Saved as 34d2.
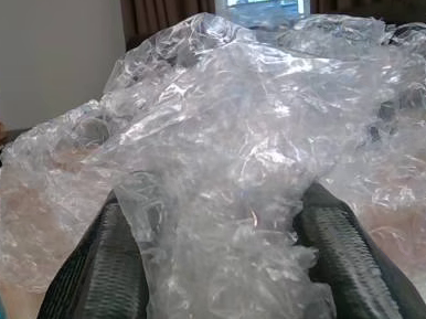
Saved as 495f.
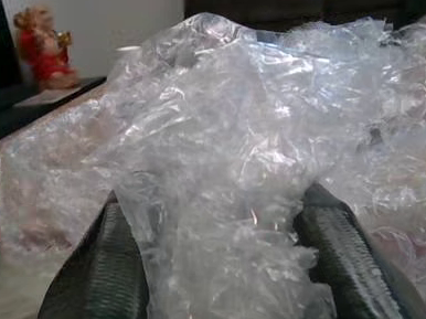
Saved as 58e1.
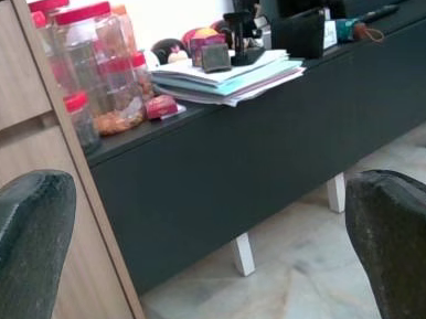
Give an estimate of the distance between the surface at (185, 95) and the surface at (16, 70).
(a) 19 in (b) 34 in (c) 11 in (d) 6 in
(a) 19 in
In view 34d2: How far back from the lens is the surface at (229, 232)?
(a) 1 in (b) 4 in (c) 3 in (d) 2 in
(c) 3 in
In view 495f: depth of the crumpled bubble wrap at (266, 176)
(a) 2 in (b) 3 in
(b) 3 in
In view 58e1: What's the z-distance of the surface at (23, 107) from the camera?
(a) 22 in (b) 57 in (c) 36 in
(a) 22 in
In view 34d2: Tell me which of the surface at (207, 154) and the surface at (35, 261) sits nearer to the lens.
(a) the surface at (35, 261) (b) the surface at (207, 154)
(b) the surface at (207, 154)
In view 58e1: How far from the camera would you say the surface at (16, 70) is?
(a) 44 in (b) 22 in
(b) 22 in
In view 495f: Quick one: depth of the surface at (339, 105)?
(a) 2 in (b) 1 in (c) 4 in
(c) 4 in
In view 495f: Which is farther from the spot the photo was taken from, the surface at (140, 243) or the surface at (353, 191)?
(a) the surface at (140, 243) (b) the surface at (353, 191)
(b) the surface at (353, 191)
